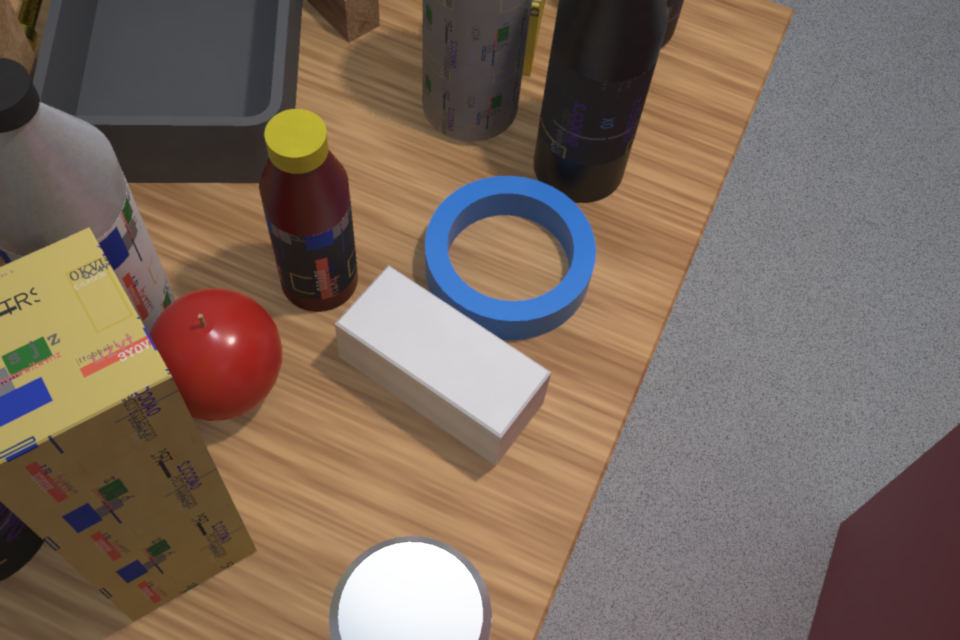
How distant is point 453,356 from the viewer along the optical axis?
559mm

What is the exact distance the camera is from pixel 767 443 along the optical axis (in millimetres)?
1486

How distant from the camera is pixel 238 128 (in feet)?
2.00

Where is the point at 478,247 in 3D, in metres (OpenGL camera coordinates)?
(-0.001, 0.045, -0.645)

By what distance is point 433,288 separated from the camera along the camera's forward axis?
61.7cm

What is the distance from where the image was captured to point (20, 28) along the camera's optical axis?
61.5cm

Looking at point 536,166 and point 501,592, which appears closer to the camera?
point 501,592

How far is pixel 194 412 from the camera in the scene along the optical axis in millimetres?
546

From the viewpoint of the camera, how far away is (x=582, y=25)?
541mm

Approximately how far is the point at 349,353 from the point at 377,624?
0.20 m

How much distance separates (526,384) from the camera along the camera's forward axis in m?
0.55

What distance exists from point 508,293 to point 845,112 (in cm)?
135.5

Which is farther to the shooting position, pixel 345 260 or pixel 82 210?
pixel 345 260

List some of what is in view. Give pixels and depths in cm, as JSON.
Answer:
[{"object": "block", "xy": [442, 364], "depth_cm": 55.7}]

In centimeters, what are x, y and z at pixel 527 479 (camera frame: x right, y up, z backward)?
(2.6, -8.8, -57.5)

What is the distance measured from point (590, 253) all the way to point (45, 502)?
34.6 centimetres

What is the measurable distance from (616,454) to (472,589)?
106.5cm
